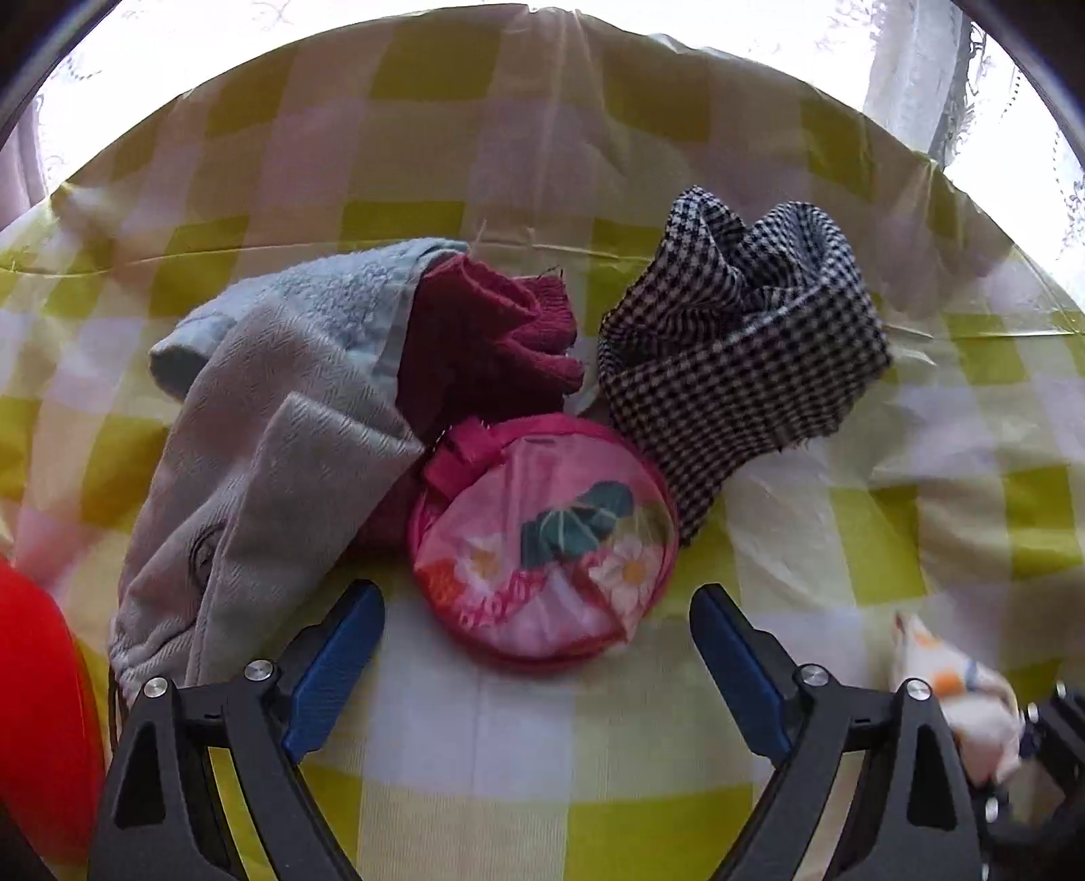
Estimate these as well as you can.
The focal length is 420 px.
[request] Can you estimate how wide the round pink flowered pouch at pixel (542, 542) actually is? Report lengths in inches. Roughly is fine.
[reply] about 3 in
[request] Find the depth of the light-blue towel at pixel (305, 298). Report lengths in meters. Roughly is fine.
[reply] about 0.09 m
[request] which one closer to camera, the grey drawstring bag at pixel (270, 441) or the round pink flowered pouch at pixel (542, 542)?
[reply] the grey drawstring bag
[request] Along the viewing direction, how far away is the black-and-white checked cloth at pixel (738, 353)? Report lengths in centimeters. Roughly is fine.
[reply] about 9 cm
